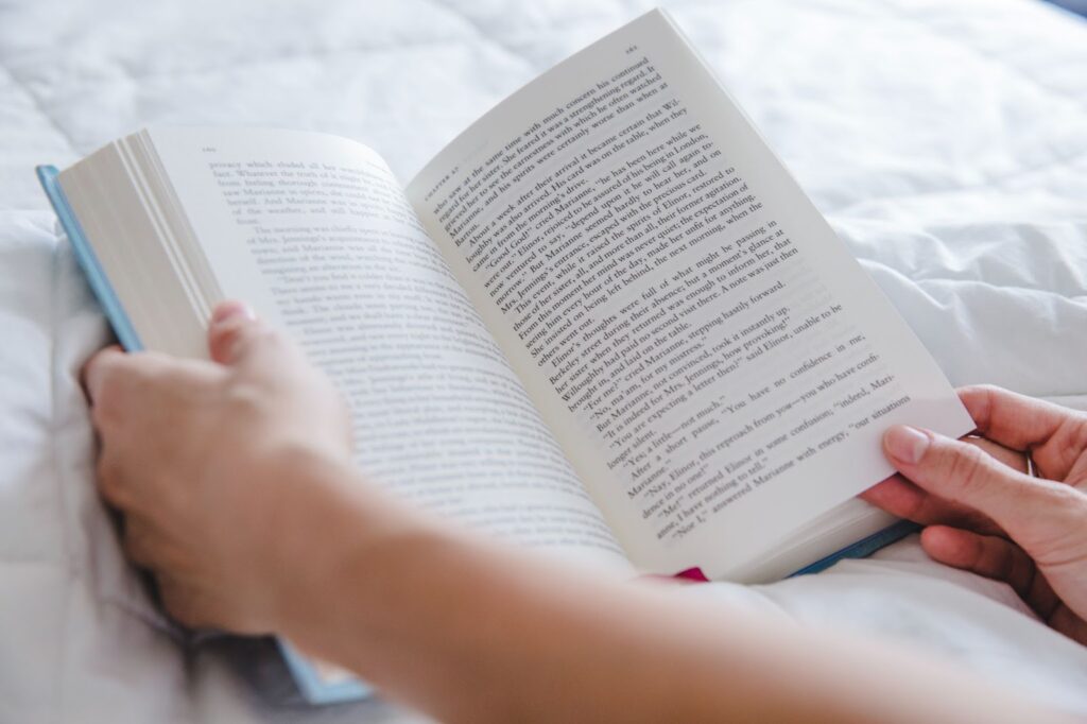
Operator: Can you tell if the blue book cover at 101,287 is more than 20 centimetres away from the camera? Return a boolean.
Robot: True
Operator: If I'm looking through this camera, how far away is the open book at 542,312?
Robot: 49.7 centimetres
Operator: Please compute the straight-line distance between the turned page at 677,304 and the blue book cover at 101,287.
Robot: 16.0 centimetres
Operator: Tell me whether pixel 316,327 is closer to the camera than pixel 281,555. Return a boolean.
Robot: False
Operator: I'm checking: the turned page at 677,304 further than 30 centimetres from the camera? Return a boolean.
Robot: True
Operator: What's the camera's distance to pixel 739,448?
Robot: 46.9 centimetres
